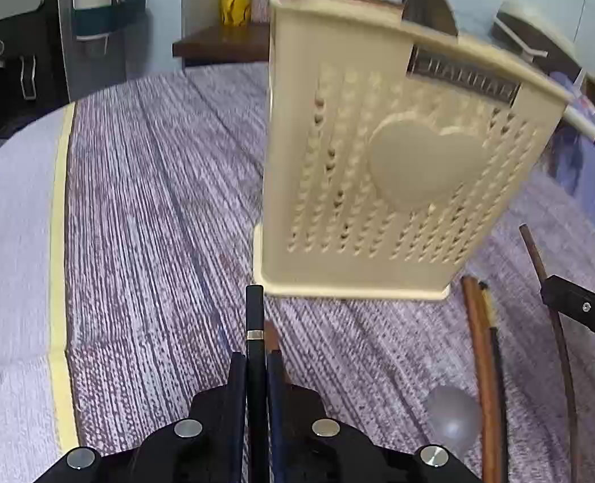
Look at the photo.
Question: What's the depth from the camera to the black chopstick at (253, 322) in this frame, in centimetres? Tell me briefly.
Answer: About 13 cm from the camera.

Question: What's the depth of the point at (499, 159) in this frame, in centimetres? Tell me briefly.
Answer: About 14 cm from the camera.

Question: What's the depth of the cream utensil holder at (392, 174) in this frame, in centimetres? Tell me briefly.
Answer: About 15 cm from the camera.

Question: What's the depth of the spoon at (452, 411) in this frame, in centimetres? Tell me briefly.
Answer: About 16 cm from the camera.

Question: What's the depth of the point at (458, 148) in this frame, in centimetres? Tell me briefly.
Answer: About 14 cm from the camera.

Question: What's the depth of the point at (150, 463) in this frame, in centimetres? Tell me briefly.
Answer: About 6 cm from the camera.

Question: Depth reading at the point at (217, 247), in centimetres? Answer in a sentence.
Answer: It's 22 cm away.

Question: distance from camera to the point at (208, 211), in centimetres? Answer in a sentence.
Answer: The camera is 24 cm from the point at (208, 211).

